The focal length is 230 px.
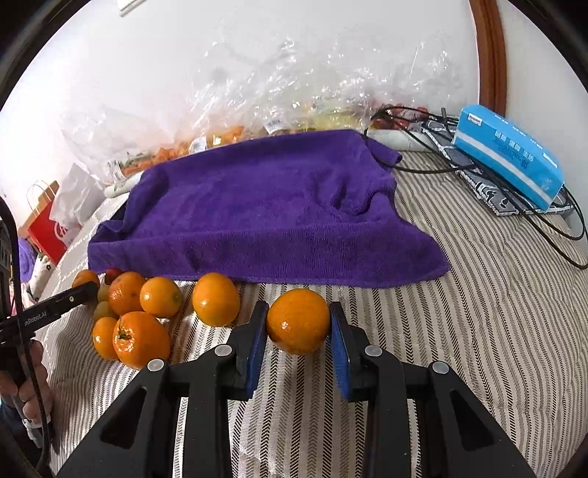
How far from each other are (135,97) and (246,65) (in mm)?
318

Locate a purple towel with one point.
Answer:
(265, 205)

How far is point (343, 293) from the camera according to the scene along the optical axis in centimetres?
14.7

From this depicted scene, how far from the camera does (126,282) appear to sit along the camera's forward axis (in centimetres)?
14.6

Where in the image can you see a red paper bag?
(48, 231)

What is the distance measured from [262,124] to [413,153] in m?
0.248

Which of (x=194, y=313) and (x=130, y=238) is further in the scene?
(x=130, y=238)

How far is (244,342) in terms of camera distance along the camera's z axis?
79mm

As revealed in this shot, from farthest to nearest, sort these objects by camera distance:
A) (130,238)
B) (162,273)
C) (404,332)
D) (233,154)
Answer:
1. (233,154)
2. (130,238)
3. (162,273)
4. (404,332)

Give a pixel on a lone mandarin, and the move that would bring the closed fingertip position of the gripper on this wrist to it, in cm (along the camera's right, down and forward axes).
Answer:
(216,299), offset (-5.1, -0.7, 0.1)

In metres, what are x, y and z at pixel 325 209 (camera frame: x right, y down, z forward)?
(0.024, -0.037, 0.199)

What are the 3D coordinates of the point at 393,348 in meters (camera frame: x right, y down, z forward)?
(0.055, 0.057, 0.115)

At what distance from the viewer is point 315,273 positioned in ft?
0.498

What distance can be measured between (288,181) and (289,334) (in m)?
0.198

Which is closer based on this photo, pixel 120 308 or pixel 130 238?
pixel 120 308

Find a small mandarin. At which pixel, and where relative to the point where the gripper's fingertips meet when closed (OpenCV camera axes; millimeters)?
[297,313], offset (-1, -9, -31)

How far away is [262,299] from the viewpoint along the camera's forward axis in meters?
0.155

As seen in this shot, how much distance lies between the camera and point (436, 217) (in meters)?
0.182

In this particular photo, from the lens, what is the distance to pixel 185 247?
0.160 metres

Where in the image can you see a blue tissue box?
(511, 154)

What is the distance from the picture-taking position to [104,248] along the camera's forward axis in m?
0.185

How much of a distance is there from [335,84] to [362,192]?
0.818ft
